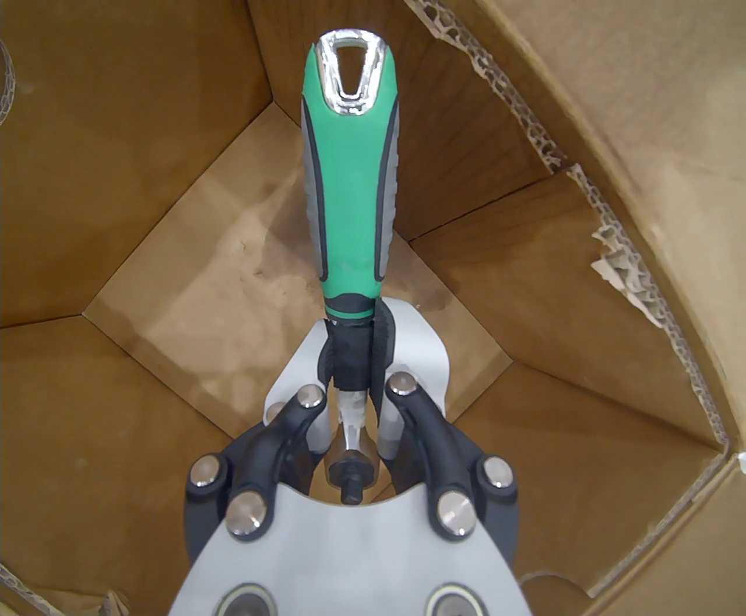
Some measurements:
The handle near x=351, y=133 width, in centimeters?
2.8

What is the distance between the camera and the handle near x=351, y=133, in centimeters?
7.5

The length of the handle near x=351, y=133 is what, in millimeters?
84

